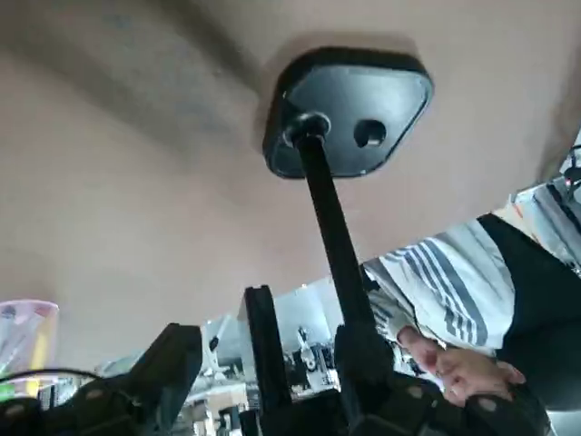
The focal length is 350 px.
the pole at pixel (329, 219) z distance from camera:
238 millimeters
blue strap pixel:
not in this picture
